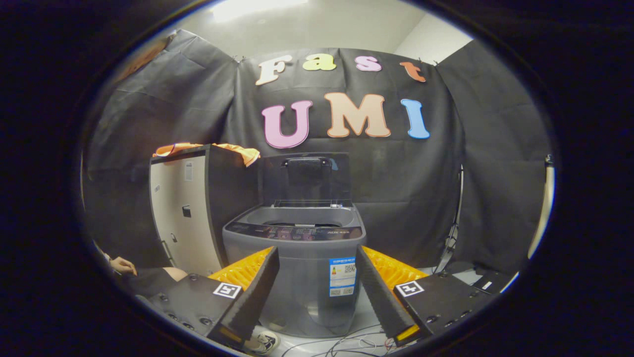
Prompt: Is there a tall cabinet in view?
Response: yes

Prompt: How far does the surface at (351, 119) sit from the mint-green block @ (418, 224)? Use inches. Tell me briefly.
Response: This photo doesn't show any mint-green block.

